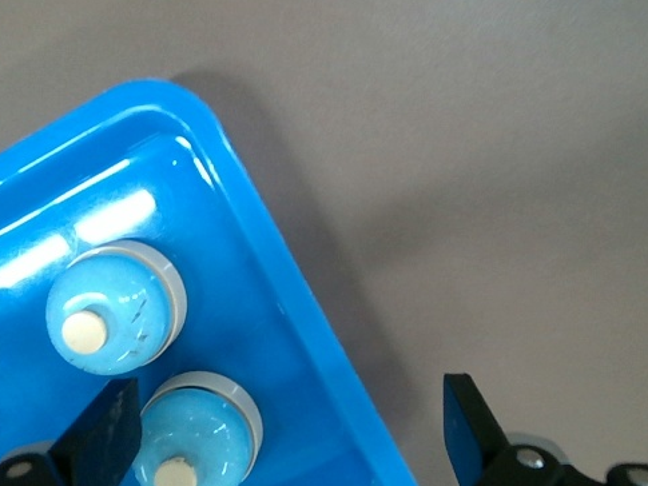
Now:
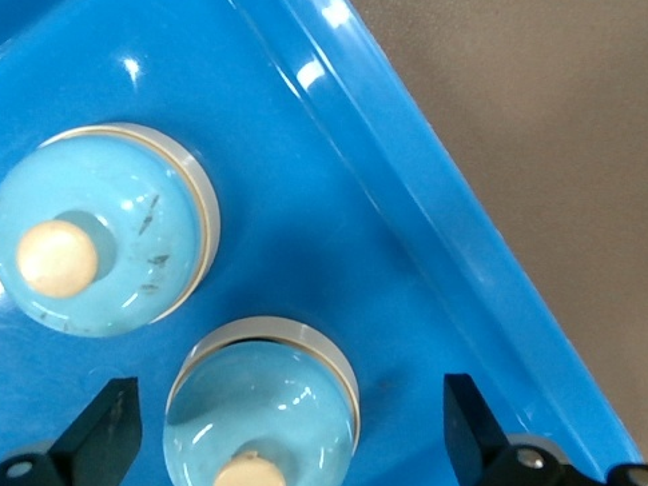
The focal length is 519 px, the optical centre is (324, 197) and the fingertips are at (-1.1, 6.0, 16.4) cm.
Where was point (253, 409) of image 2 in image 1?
[186, 432]
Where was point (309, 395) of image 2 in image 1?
[224, 429]
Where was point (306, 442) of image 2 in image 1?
[215, 457]
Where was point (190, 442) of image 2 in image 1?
[146, 446]
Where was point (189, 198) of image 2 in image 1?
[165, 300]
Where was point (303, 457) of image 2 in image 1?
[212, 466]
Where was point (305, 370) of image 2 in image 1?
[224, 413]
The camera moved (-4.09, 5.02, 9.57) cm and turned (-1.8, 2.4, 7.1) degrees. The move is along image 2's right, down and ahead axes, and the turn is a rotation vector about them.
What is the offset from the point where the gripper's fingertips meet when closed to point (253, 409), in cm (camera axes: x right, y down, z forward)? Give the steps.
Match in image 1: (186, 432)
Lens distortion: small
Without the rotation = (186, 432) rotated by (1.8, -2.4, -7.1) degrees = (194, 432)
Shift in x = 194 − 253 = -59 px
Pixels from centre = 194 − 324 = -130 px
Depth = (focal length × move right − pixels from centre × move ahead) ÷ shift = (519 × (-4.09) − (-130) × 9.57) ÷ (-59) = (-2122.71 − (-1244.1)) ÷ (-59) = -878.61 ÷ (-59) = 14.9 cm
Right of the camera = (x − centre x) × depth ÷ focal length = (253 − 324) × 14.9 ÷ 519 = -2.0 cm
Down from the camera = (y − centre y) × depth ÷ focal length = (409 − 197) × 14.9 ÷ 519 = 6.1 cm
Offset = (right, down, depth) − fingertips = (-2.0, 6.1, 14.9) − (-1.1, 6.0, 16.4) = (-0.9, 0.1, -1.5) cm
Between the fingers? yes
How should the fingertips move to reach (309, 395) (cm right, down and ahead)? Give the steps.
Match in image 1: (224, 429)
Lens distortion: small
Without the rotation = (224, 429) rotated by (1.8, -2.4, -7.1) degrees = (231, 423)
Shift in x = 231 − 309 = -78 px
Pixels from centre = 231 − 324 = -93 px
Depth = (focal length × move right − pixels from centre × move ahead) ÷ shift = (519 × (-4.09) − (-93) × 9.57) ÷ (-78) = (-2122.71 − (-890.01)) ÷ (-78) = -1232.7 ÷ (-78) = 15.8 cm
Right of the camera = (x − centre x) × depth ÷ focal length = (309 − 324) × 15.8 ÷ 519 = -0.5 cm
Down from the camera = (y − centre y) × depth ÷ focal length = (395 − 197) × 15.8 ÷ 519 = 6.0 cm
Offset = (right, down, depth) − fingertips = (-0.5, 6.0, 15.8) − (-1.1, 6.0, 16.4) = (0.6, 0.0, -0.6) cm
Between the fingers? yes
